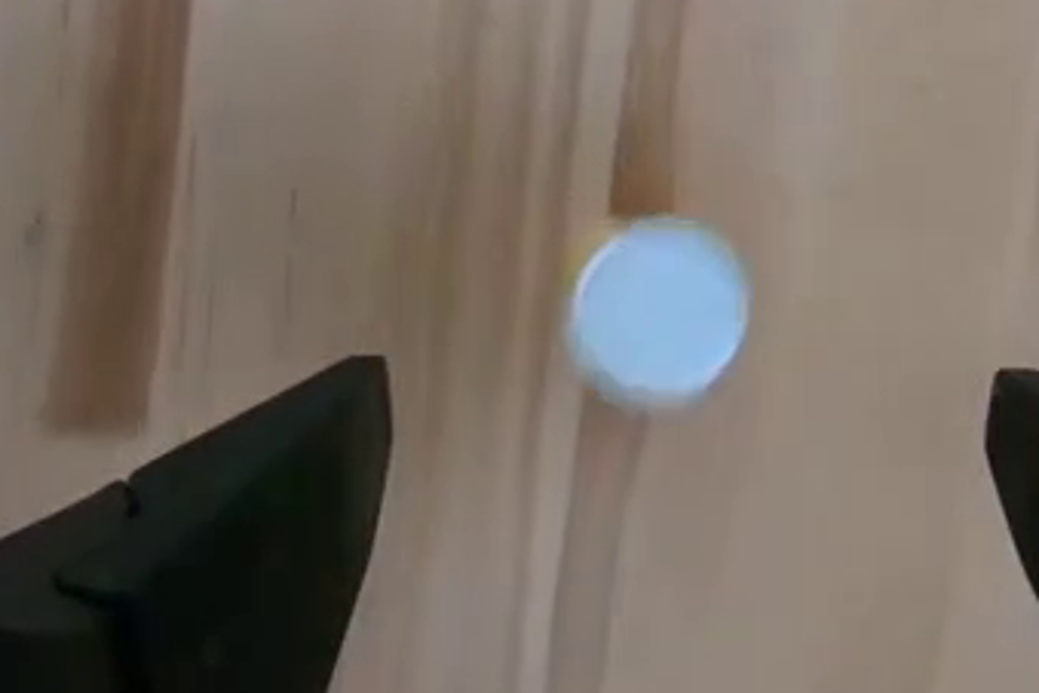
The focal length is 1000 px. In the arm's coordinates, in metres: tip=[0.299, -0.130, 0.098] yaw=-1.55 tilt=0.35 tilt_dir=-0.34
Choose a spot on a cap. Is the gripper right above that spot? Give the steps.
Cap: pixel (657, 311)
Spot straight below the gripper: (641, 360)
Gap right in the image ~ 0.003 m
Gap up in the image ~ 0.007 m
Image right, in the arm's axes = (cos(yaw), sin(yaw)) = (cos(-1.55), sin(-1.55)) = (0.021, -1.000)
Image up, in the arm's axes = (-sin(yaw), cos(yaw)) = (1.000, 0.021)
Move = gap right * image right + gap up * image up = 0.003 * (0.021, -1.000) + 0.007 * (1.000, 0.021) = (0.007, -0.003) m
New position = tip + move = (0.299, -0.130) + (0.007, -0.003) = (0.306, -0.133) m
Distance to move = sqrt(0.007**2 + (-0.003)**2) = 0.008 m
Lined up (within 0.02 m)? 0.008 < 0.02, so yes
